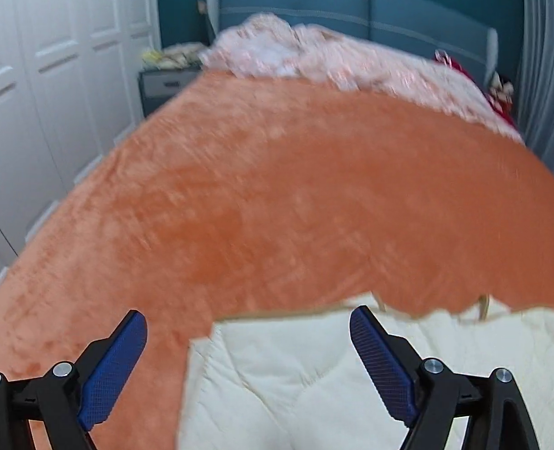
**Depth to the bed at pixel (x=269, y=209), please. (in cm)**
43.7 centimeters or so.

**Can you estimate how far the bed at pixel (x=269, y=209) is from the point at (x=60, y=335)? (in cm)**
About 34.6 centimeters apart.

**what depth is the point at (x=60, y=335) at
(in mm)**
Around 231 millimeters.

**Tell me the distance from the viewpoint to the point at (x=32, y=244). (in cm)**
About 32.7 centimeters from the camera.

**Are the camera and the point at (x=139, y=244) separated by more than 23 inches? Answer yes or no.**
no

